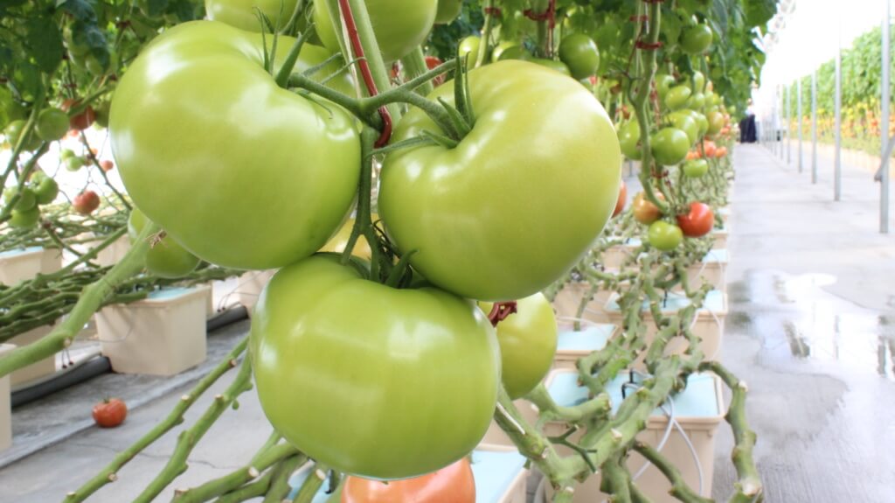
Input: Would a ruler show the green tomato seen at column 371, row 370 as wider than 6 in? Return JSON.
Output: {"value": false}
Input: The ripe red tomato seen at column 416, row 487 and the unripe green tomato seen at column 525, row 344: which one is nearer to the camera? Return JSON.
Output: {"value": "unripe green tomato"}
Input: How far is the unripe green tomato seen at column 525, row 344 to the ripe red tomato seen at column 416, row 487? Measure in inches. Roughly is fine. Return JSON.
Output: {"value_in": 8}
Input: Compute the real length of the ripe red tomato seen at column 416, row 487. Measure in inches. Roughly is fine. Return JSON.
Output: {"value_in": 4}
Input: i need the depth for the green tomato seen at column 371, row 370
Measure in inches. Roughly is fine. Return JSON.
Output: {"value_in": 19}
